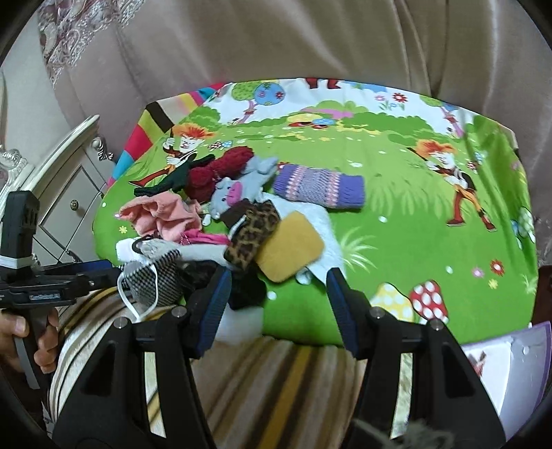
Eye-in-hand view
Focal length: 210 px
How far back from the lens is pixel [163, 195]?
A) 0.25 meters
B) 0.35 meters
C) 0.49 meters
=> A
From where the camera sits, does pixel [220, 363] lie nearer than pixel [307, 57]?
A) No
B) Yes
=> B
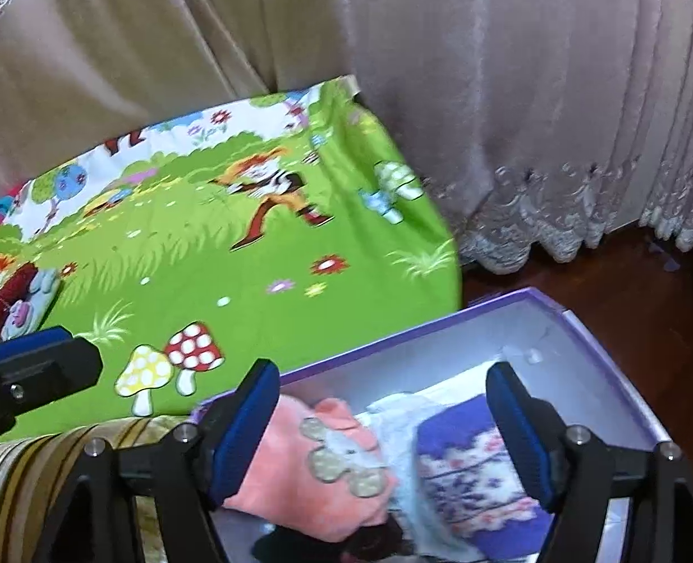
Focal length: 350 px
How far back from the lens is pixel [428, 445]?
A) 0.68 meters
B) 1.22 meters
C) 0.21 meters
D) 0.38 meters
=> C
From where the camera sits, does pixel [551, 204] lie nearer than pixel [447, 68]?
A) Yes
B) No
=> B
